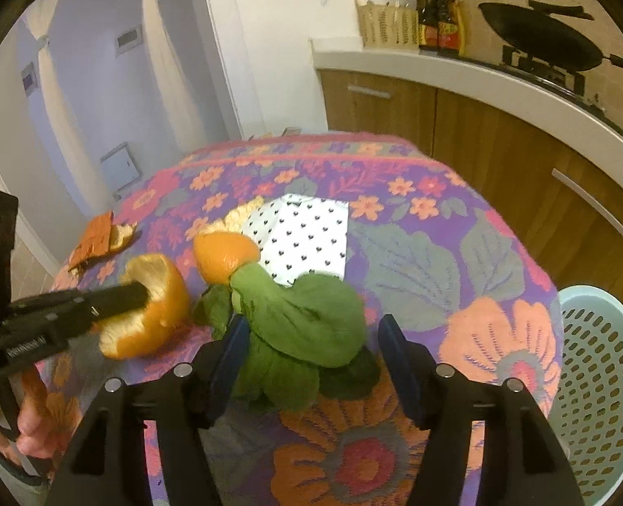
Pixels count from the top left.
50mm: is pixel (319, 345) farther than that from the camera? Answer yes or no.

Yes

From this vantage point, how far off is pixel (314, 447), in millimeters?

About 98mm.

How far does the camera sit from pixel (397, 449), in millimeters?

It's 90mm away.

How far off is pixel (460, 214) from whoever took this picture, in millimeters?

184mm, roughly.

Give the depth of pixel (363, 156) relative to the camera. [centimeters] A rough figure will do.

27cm.

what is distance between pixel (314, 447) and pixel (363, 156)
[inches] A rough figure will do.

Straight line: 11in.

